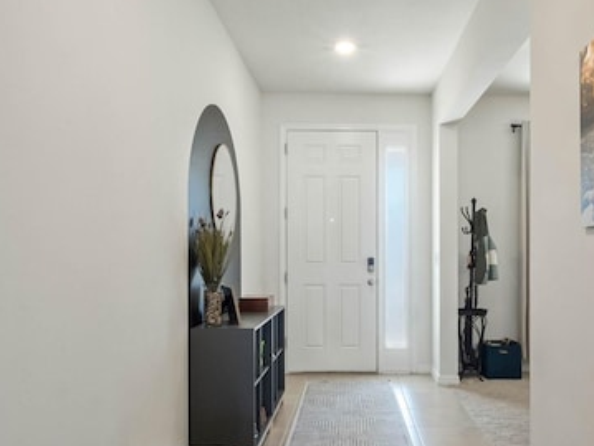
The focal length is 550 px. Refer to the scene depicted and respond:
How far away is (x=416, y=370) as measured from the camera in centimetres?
529

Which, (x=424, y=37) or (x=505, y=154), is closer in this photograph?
(x=424, y=37)

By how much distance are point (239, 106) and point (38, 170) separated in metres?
2.97

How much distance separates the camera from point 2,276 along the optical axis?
1448 mm

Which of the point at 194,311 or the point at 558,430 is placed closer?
the point at 558,430

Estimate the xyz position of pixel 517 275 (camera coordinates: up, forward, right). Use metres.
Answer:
(-0.53, 5.32, 2.23)

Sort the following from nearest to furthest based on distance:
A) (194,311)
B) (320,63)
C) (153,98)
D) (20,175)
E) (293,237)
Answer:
(20,175) < (153,98) < (194,311) < (320,63) < (293,237)

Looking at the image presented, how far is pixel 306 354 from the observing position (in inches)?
213

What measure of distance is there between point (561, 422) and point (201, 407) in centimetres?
185

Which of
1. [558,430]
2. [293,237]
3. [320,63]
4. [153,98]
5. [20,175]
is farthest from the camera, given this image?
[293,237]

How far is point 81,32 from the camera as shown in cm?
191

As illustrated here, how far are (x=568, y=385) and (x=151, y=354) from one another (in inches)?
66.8

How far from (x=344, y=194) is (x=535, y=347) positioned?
3.38 metres

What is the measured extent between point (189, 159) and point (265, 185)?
7.81 feet

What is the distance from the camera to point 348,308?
5393 millimetres

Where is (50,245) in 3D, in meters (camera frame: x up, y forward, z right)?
(-0.07, 1.68, -0.70)

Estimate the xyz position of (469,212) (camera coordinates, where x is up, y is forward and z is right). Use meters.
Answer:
(0.10, 5.36, 1.73)

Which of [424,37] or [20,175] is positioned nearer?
[20,175]

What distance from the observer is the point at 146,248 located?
243 cm

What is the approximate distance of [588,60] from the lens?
1681 millimetres

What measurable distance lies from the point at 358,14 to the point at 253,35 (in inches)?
32.6

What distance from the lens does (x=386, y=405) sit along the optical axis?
419 centimetres

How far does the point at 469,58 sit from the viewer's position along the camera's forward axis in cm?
363
